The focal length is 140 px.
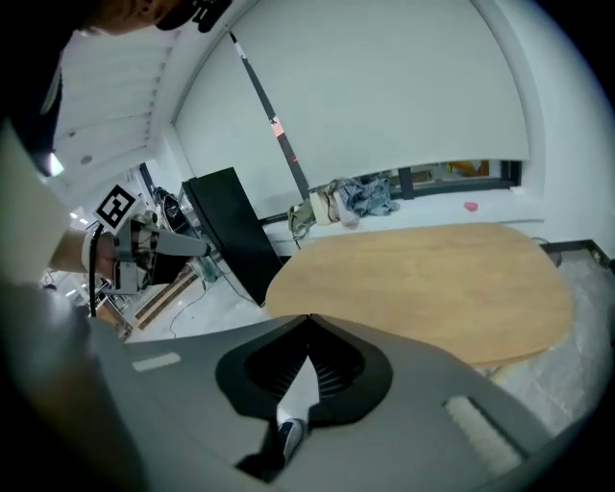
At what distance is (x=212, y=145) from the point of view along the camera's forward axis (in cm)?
127.7

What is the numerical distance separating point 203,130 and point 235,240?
1.510 metres

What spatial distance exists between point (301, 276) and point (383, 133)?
0.950 meters

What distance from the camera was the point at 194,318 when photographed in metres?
1.206

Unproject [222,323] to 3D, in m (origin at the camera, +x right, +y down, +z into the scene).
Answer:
(-0.775, 0.712, 1.054)

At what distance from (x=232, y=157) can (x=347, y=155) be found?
1176 millimetres

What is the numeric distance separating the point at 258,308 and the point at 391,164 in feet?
4.780

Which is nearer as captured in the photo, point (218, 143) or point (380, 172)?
point (380, 172)

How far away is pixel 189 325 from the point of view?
112.9 centimetres

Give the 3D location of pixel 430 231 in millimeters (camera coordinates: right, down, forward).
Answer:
(448, -42, 452)

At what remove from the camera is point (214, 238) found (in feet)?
2.698

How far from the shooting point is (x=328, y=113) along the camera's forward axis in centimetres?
78.1

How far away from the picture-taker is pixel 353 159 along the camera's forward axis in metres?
0.910

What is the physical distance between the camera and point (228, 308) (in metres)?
1.208

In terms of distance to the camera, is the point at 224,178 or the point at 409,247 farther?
the point at 224,178

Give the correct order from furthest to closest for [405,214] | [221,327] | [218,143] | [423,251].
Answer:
[218,143] > [221,327] > [405,214] > [423,251]

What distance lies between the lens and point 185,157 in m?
1.589

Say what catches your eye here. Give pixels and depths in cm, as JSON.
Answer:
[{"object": "table", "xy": [433, 280], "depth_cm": 29.3}]
